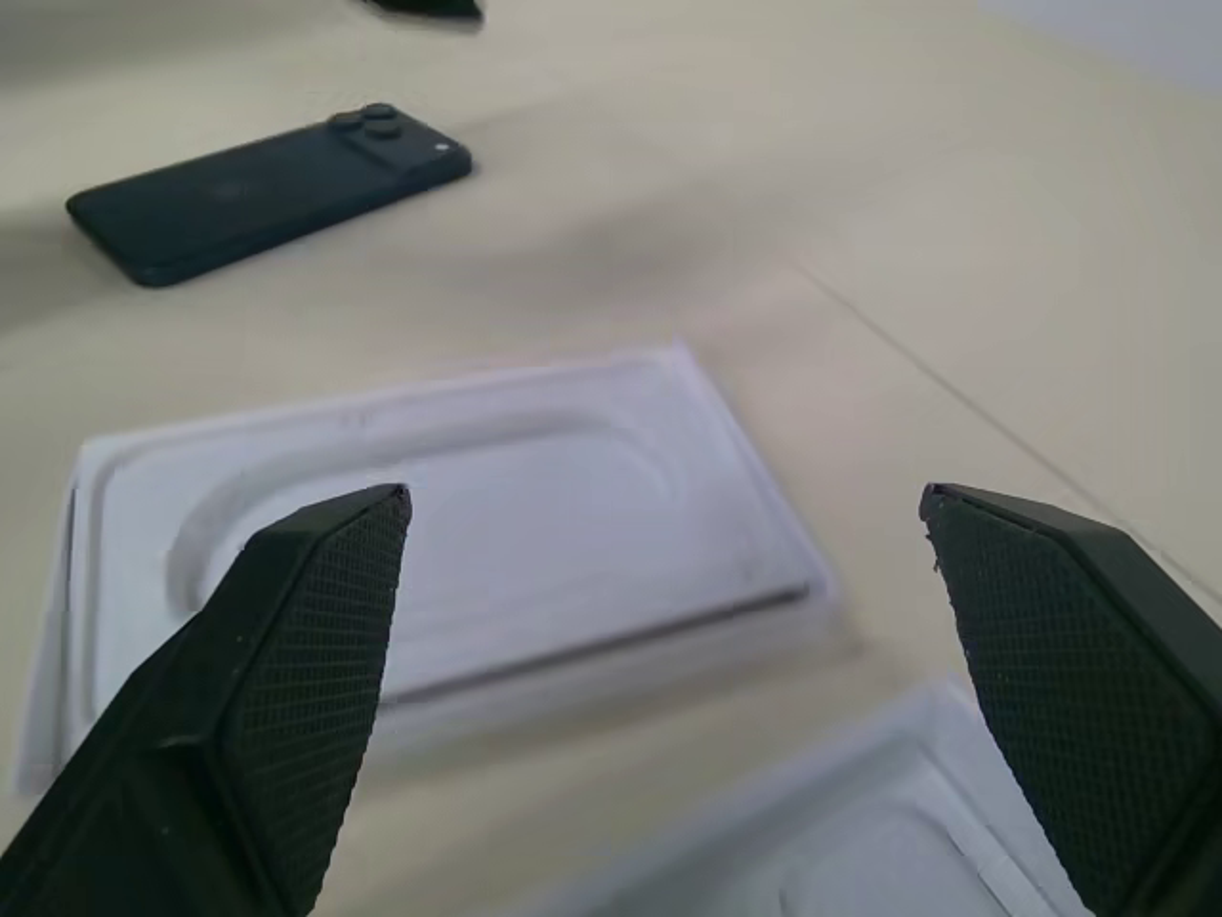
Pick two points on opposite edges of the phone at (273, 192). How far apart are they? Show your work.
Physical size ≈ 15.4 cm
Edge pixels: (100, 245), (449, 139)
Apparent size = √((449 − 100)² + (245 − 139)²) = 365 px
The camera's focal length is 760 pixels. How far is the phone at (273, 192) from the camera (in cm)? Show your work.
Depth = focal length × physical size ÷ apparent size = 760 × 15.4 ÷ 365 = 32.1 cm
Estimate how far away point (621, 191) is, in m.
0.345
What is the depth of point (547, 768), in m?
0.154
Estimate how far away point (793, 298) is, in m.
0.287
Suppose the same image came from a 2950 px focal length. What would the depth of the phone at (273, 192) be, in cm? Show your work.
Depth = focal length × physical size ÷ apparent size = 2950 × 15.4 ÷ 365 = 124.5 cm
